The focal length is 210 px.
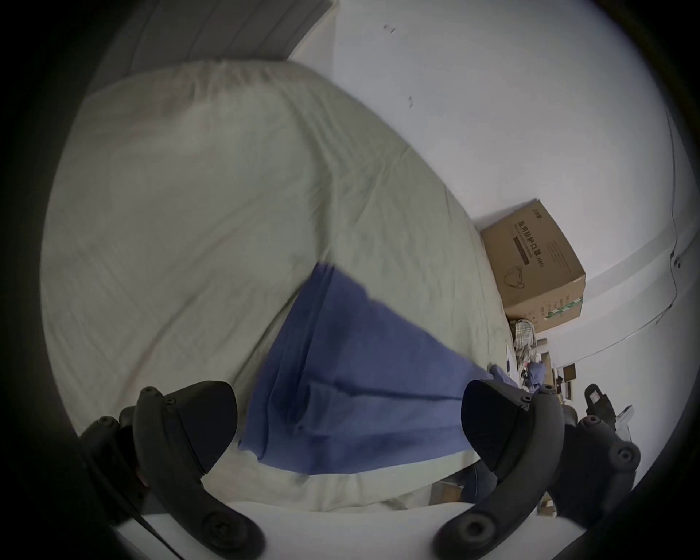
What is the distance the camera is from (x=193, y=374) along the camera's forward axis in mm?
92

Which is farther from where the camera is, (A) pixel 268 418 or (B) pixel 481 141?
(B) pixel 481 141

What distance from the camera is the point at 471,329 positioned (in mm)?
405

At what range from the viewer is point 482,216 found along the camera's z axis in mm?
1126

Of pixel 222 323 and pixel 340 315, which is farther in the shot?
pixel 340 315

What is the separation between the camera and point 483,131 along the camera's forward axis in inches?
28.07

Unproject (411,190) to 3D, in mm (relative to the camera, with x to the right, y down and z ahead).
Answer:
(157, -232, 484)

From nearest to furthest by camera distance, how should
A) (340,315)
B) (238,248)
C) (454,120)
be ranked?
(238,248)
(340,315)
(454,120)

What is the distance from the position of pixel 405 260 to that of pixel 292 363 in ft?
0.76

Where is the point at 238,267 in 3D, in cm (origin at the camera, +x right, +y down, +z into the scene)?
(-8.4, -1.0, 14.0)

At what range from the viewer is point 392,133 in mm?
730

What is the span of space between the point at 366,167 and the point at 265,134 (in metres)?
0.21

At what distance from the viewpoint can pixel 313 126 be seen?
1.010ft

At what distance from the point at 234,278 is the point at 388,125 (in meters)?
1.01

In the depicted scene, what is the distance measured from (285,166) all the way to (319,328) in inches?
7.57

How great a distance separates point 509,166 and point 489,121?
0.29 meters

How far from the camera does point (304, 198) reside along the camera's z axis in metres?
0.22

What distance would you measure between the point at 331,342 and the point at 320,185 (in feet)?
0.64

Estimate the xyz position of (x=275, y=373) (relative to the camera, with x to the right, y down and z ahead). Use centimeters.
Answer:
(-5.1, 6.3, 12.6)

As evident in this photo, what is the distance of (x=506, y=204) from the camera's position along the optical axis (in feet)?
3.30

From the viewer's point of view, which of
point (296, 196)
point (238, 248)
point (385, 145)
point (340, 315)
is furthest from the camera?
point (385, 145)

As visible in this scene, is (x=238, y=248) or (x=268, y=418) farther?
(x=238, y=248)

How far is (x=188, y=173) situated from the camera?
13.2 centimetres
